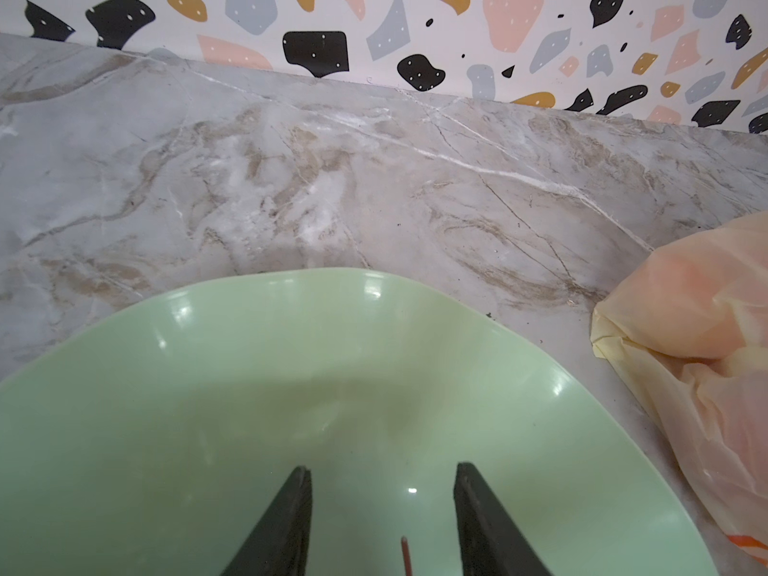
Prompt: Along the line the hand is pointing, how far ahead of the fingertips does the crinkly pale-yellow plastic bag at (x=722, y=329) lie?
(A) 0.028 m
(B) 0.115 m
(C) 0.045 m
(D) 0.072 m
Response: D

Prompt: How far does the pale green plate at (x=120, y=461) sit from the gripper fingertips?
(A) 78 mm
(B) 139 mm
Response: A

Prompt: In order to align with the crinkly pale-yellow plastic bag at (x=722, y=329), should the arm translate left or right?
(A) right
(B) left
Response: A

